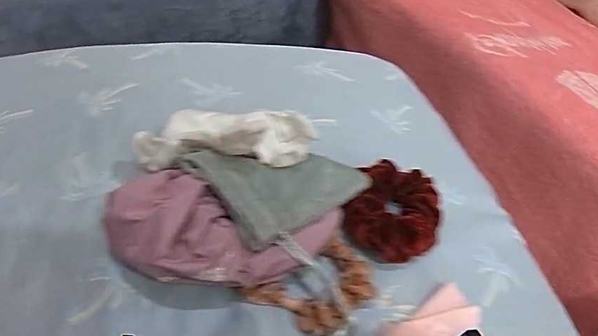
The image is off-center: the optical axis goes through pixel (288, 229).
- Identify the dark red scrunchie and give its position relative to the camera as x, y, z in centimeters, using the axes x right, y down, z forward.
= (5.9, 0.8, 25.9)
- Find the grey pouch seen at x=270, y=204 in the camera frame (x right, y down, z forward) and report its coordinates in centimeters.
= (-1.7, -0.8, 23.3)
